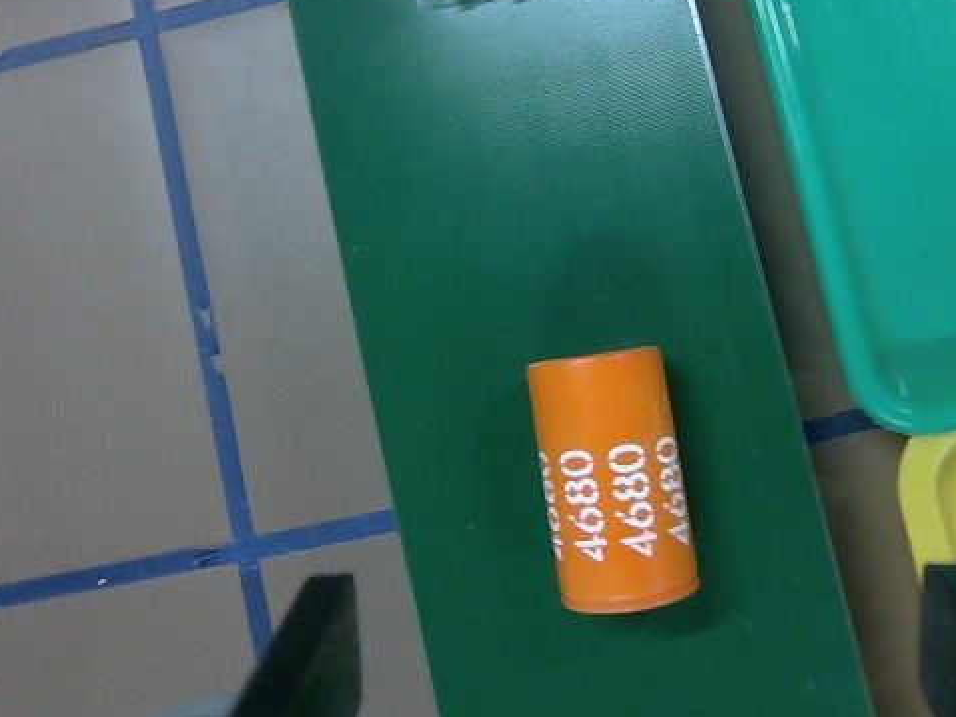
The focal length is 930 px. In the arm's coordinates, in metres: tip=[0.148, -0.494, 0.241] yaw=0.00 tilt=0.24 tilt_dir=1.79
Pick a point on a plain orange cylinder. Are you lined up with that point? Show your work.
Plain orange cylinder: at (603, 412)
Where the gripper would land: (629, 491)
Error right in the picture ≈ -0.008 m
Error up in the picture ≈ 0.026 m
Picture right, in the arm's axes = (cos(yaw), sin(yaw)) = (cos(0.00), sin(0.00)) = (1.000, 0.000)
Picture up, in the arm's axes = (-sin(yaw), cos(yaw)) = (0.000, 1.000)
Move = error right × picture right + error up × picture up = -0.008 × (1.000, 0.000) + 0.026 × (0.000, 1.000) = (-0.008, 0.026) m
New position = tip + move = (0.148, -0.494) + (-0.008, 0.026) = (0.140, -0.468) m
Length of the move = √((-0.008)² + 0.026²) = 0.027 m
Lined up (within 0.02 m)? 0.027 ≥ 0.02, so no
